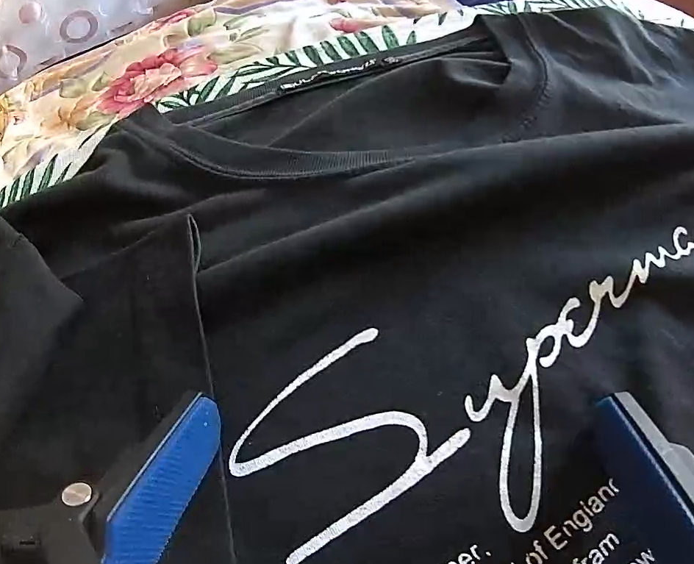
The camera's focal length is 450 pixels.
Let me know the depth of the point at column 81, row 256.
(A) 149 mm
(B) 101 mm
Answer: A
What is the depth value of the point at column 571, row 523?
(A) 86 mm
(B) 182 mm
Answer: A
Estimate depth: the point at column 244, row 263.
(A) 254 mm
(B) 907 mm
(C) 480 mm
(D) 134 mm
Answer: D
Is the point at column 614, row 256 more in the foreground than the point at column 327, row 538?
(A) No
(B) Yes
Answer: A
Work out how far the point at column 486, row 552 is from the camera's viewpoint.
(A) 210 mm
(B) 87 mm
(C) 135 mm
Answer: B
